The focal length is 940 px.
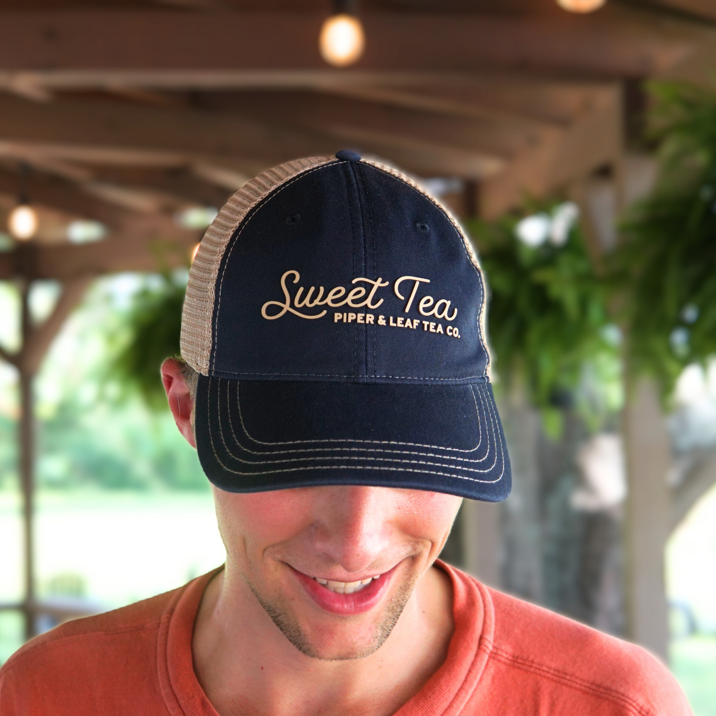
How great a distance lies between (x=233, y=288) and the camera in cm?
89

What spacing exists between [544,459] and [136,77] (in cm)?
307

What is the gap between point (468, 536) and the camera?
448cm

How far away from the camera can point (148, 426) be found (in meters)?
6.18

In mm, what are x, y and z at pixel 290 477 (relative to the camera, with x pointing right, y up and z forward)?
(-60, -105, 828)

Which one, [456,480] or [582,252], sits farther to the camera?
[582,252]

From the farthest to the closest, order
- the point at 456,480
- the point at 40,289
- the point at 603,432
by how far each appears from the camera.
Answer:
the point at 40,289 > the point at 603,432 > the point at 456,480

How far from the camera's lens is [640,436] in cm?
276

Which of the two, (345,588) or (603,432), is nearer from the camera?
(345,588)

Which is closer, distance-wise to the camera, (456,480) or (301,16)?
(456,480)

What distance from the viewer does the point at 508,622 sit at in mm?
1012

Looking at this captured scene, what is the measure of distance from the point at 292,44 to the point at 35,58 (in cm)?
77

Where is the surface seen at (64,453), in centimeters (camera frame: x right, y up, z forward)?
(-222, -72, 711)

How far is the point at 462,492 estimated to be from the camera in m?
0.85

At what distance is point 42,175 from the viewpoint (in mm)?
5047

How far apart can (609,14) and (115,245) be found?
134 inches

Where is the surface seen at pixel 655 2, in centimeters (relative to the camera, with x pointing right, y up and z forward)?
(83, 99, 262)

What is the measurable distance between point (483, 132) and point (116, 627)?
3042 mm

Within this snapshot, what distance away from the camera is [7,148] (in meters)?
3.64

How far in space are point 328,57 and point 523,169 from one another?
1198 mm

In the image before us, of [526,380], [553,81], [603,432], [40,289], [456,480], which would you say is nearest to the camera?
[456,480]

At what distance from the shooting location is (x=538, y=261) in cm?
321

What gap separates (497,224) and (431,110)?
0.72 meters
